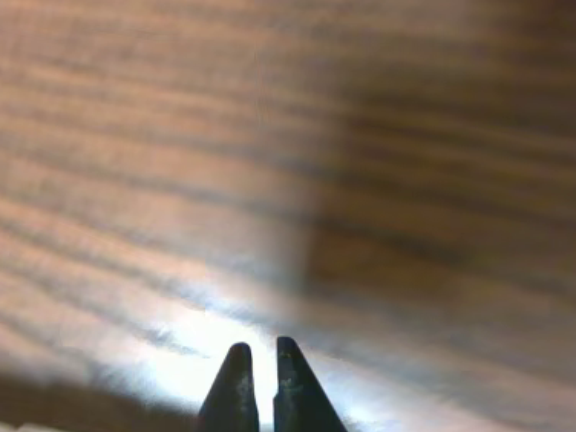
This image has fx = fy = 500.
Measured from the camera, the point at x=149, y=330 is 13.1cm away.
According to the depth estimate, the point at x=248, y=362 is 8.6cm from the camera.
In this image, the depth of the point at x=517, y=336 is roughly 11.8cm.
